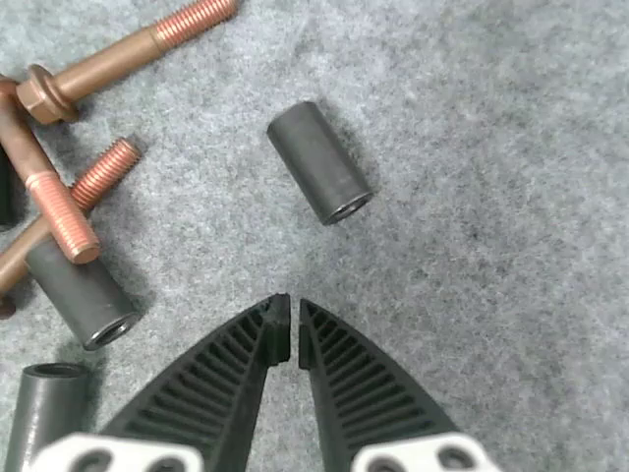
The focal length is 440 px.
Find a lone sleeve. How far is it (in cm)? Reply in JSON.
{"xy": [319, 162], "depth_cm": 12.8}
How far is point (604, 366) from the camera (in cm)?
13.0
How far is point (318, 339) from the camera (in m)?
0.112
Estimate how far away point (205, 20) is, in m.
0.146
